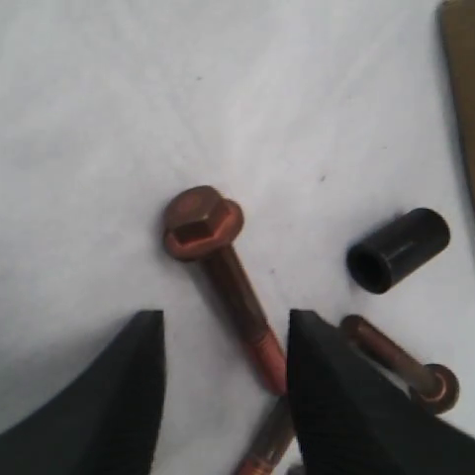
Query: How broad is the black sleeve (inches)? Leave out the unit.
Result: 0.6
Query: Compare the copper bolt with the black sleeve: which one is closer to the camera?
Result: copper bolt
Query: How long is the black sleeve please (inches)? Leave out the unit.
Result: 1.4
